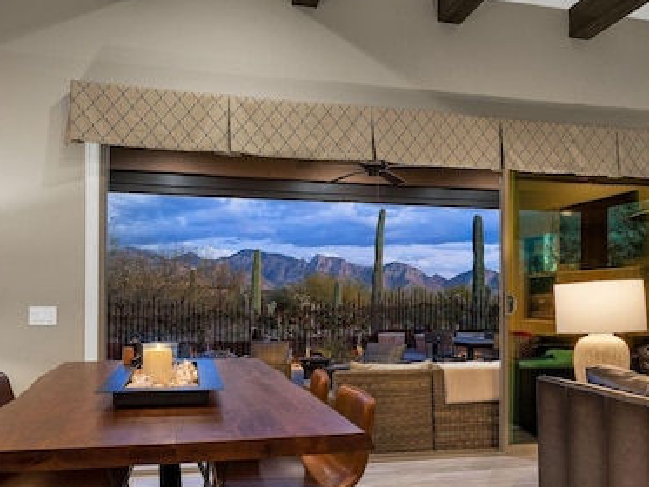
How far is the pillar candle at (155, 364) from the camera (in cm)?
193.3
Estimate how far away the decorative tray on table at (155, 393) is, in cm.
177.4
